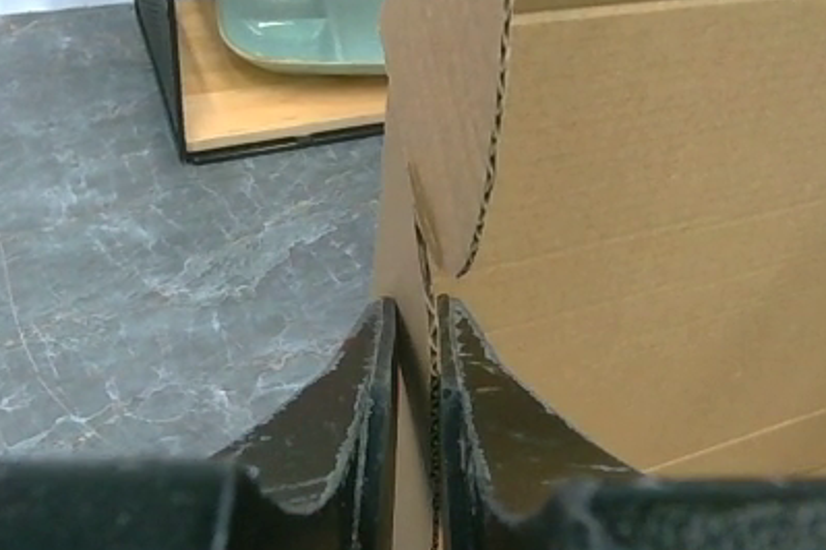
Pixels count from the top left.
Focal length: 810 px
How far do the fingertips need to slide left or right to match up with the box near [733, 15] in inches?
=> Right by 2.5 in
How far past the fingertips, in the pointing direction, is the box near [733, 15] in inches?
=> Around 2.2 in
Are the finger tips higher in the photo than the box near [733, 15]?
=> No
